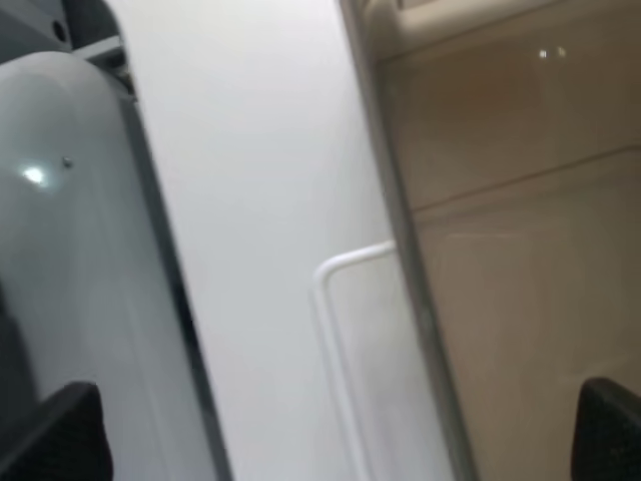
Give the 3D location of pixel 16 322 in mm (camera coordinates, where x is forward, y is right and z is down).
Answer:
(459, -228, 60)

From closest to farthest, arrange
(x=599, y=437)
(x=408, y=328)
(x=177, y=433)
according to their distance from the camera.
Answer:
(x=599, y=437), (x=408, y=328), (x=177, y=433)

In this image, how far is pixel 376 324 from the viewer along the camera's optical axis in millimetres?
272

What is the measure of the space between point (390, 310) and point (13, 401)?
1.080 feet

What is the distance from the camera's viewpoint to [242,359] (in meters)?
0.283

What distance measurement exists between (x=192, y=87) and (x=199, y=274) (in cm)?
8.6

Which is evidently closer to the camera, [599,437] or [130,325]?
[599,437]

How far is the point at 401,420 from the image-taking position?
0.271 m

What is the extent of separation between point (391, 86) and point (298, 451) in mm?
169

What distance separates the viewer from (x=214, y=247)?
0.283 meters

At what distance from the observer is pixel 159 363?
44.1cm

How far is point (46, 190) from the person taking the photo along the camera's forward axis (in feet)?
1.491

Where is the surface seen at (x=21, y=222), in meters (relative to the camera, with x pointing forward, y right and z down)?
(0.459, -0.224, -0.014)

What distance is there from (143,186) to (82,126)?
0.204 feet

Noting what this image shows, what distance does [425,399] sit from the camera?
0.270 m

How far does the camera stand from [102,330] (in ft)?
1.467

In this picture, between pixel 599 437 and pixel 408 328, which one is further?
pixel 408 328

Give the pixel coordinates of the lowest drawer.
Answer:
[521,252]
